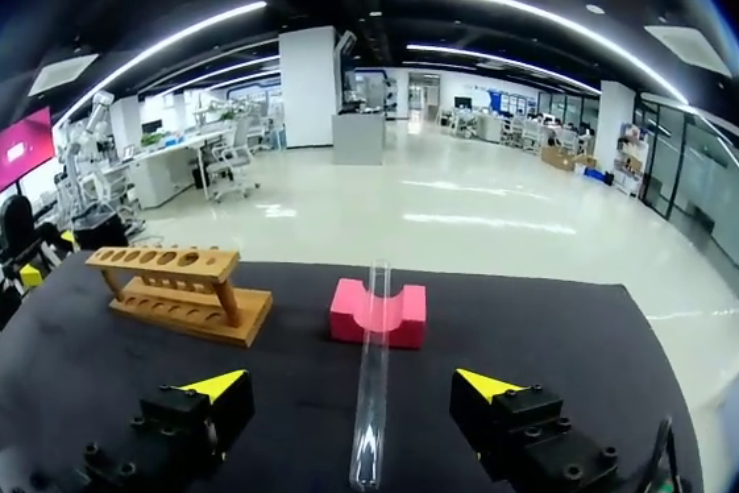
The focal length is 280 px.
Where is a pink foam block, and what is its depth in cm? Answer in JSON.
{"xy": [395, 322], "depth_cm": 23.3}
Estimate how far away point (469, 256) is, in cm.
188.9
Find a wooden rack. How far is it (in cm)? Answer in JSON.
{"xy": [179, 291], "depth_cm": 28.1}
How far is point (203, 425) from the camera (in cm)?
6.3
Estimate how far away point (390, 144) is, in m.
4.582
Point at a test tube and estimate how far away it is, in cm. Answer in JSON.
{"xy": [369, 427], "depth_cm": 17.9}
